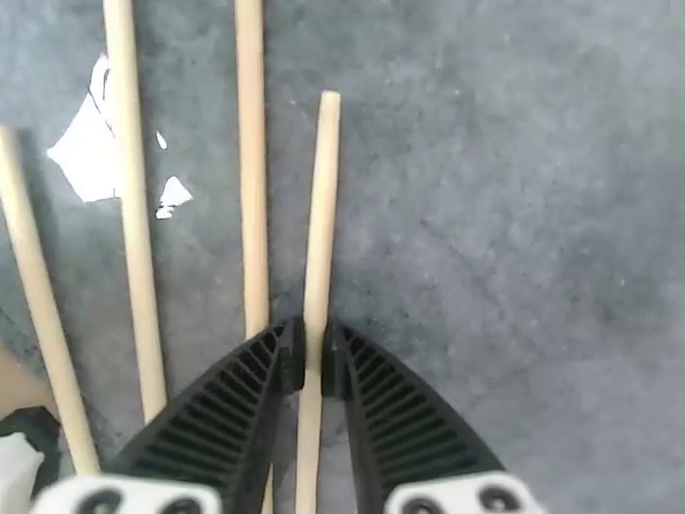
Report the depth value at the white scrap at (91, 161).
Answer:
12.7 cm.
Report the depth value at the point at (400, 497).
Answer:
7.5 cm.
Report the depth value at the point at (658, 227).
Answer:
13.1 cm.
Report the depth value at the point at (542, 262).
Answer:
13.3 cm.
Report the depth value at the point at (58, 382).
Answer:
13.5 cm.
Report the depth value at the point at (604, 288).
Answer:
13.5 cm.
